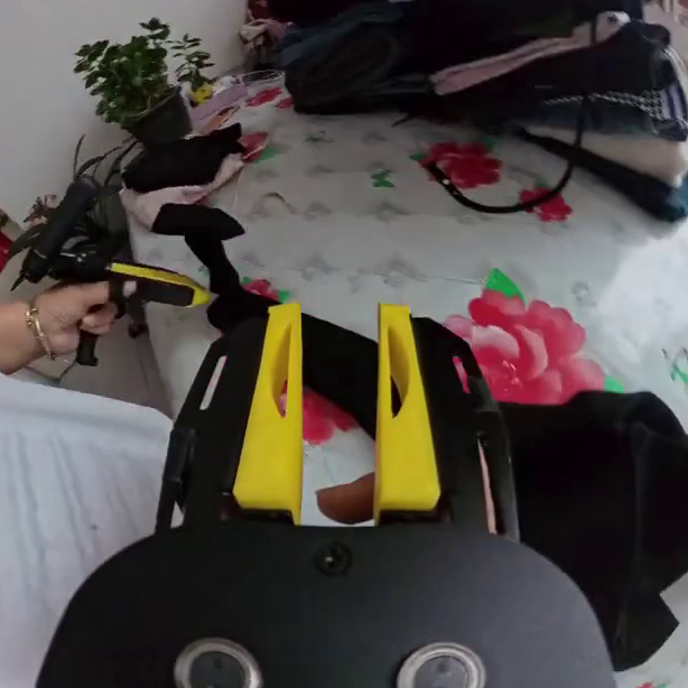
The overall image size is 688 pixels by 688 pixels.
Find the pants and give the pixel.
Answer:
[611, 483]

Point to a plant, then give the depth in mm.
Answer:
(140,74), 600 mm

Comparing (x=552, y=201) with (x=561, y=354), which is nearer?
(x=561, y=354)

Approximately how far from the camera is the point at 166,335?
454 millimetres

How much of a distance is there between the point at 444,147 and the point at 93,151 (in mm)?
1421

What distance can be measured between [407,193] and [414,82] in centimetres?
30.3

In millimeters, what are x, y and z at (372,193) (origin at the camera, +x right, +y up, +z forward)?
(52, 253, 491)

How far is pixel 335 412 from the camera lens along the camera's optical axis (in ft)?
1.146

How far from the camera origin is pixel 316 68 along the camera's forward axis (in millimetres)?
528

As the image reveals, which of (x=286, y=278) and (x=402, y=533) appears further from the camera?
(x=286, y=278)

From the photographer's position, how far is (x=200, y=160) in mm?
577

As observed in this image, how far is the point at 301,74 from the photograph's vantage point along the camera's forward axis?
1.822 ft

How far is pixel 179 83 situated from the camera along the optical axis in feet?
2.293

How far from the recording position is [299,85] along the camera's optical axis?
0.594 m

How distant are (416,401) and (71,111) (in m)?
1.635

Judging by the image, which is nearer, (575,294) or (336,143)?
(575,294)

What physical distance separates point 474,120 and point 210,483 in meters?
0.682

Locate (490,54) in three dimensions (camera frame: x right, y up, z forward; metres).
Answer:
(0.244, 0.442, 0.330)

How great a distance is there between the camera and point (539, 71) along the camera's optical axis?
0.299 metres
